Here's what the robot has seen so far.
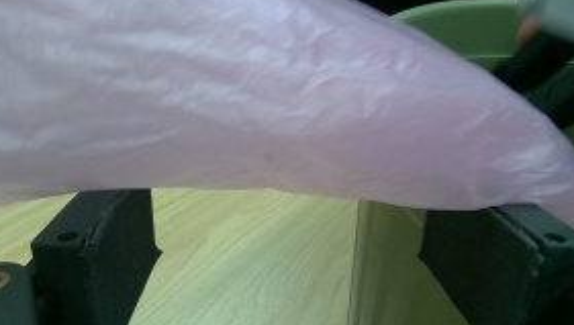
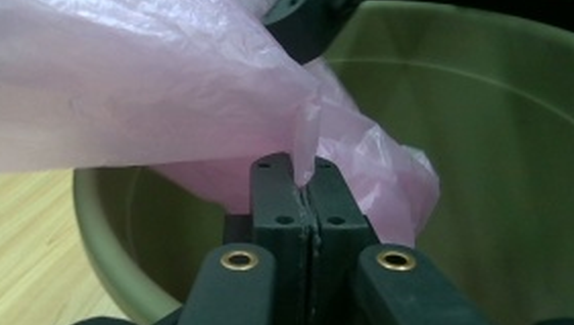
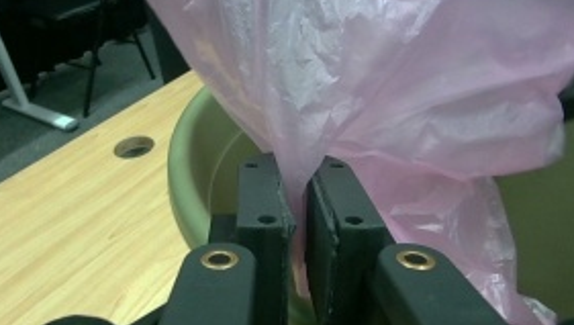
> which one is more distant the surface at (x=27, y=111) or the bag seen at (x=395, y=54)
I'd go with the surface at (x=27, y=111).
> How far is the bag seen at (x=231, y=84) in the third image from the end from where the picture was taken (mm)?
91 millimeters or so.
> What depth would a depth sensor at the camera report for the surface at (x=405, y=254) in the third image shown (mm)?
Roughly 77 millimeters from the viewpoint.
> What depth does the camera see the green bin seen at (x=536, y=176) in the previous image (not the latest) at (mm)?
That's 229 millimeters.
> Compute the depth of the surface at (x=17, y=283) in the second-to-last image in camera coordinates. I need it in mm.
344 millimeters or so.
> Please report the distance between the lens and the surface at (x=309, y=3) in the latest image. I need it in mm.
Estimated at 114 millimeters.
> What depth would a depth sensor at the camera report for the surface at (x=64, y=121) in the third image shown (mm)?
Depth: 1820 millimeters.
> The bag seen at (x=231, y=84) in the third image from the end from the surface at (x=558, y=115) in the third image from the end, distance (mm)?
Somewhere around 149 millimeters.
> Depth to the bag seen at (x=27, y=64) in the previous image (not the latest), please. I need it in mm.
That's 90 millimeters.
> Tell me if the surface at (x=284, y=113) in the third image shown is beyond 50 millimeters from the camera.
Yep.
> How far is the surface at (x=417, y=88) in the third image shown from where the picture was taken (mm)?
Close to 138 millimeters.
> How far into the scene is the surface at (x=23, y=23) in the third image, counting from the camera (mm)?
The surface at (x=23, y=23) in the third image sits about 1981 millimeters away.
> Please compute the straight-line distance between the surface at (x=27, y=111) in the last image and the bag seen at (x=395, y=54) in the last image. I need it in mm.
Roughly 2154 millimeters.
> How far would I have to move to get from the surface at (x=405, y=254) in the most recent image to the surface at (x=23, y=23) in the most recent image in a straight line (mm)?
Best guess: 2361 millimeters.
